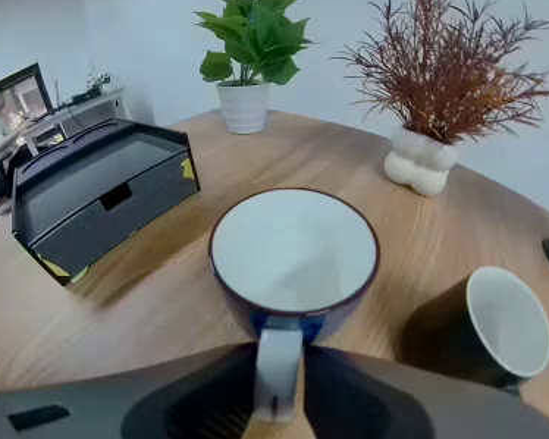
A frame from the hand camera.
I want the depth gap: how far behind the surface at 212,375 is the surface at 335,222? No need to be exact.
56 millimeters
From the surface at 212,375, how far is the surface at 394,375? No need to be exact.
67 millimeters
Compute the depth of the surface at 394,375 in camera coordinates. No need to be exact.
64 millimeters
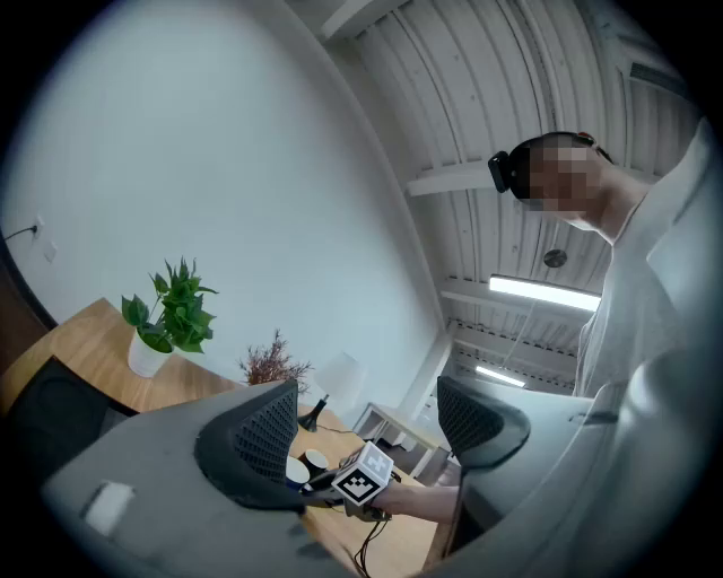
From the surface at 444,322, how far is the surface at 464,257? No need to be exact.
1212 millimeters
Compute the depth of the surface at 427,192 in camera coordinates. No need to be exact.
1420 millimeters
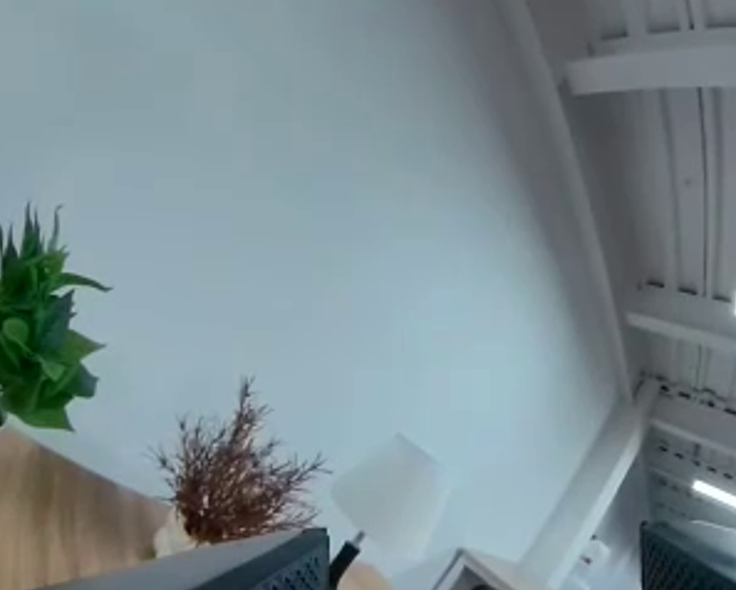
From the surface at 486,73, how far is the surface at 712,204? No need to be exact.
1359 millimeters
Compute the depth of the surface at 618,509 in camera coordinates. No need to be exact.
2699 millimeters
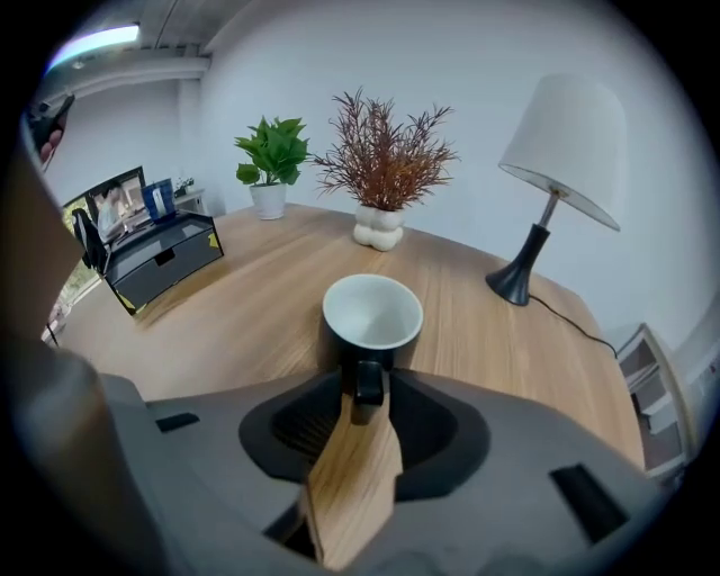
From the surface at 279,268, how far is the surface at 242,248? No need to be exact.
128 millimeters
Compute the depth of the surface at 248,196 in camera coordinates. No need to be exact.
1427 millimeters
